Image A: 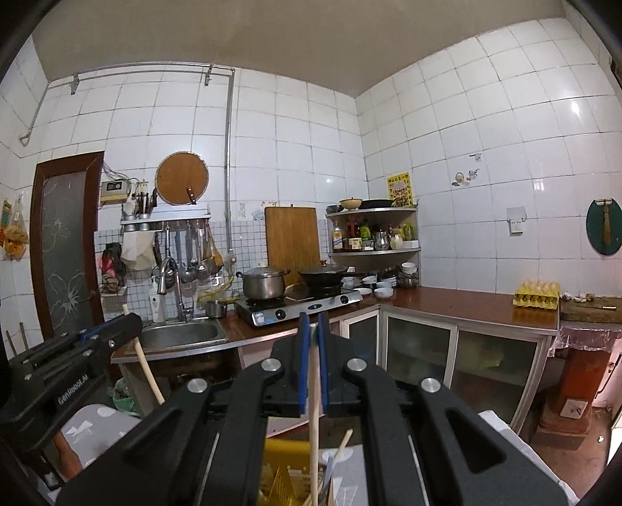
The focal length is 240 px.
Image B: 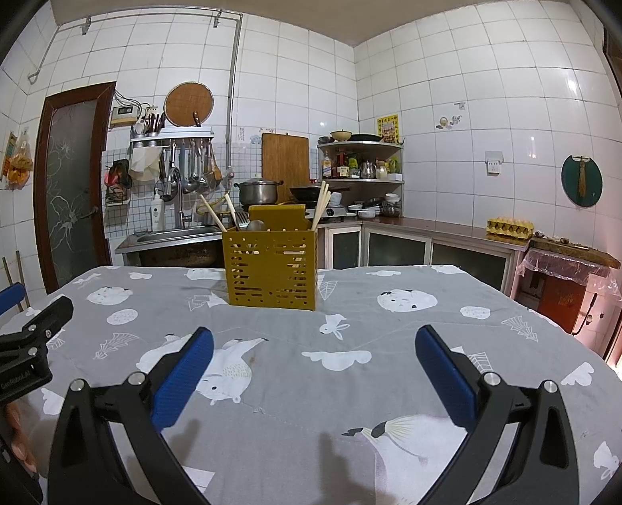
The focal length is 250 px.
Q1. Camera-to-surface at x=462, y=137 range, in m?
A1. 1.46 m

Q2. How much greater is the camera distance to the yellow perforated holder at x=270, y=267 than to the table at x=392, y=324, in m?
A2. 0.05 m

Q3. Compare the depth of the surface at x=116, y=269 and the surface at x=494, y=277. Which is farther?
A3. the surface at x=494, y=277

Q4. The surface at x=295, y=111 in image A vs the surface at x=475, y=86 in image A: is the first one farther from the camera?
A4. yes

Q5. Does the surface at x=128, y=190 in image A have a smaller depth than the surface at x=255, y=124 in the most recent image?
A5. yes

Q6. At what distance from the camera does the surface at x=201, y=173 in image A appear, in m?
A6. 1.41 m

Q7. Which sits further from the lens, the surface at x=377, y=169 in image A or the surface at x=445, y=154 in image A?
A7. the surface at x=377, y=169 in image A

